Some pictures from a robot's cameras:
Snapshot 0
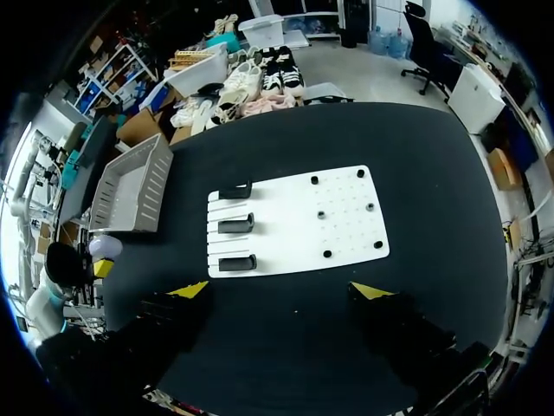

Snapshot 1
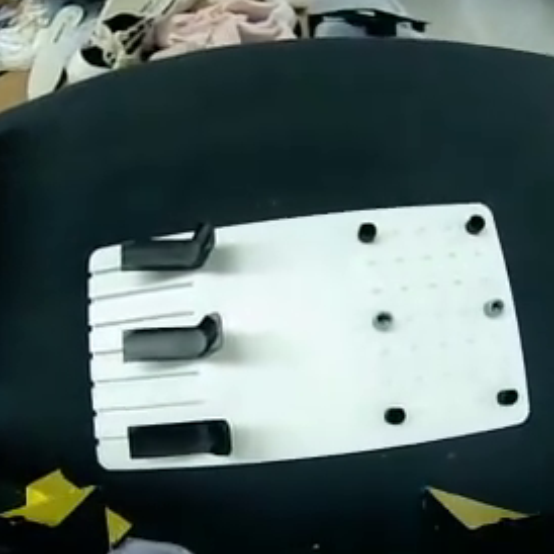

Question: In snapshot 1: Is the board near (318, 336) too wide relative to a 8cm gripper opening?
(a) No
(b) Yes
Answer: b

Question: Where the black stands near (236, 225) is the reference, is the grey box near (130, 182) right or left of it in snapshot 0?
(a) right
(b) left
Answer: b

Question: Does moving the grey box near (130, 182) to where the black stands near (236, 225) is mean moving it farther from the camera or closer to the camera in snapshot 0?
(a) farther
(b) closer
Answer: b

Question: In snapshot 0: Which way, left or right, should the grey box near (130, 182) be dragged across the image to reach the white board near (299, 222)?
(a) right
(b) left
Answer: a

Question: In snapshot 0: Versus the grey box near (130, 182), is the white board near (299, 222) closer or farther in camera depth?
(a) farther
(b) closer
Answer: b

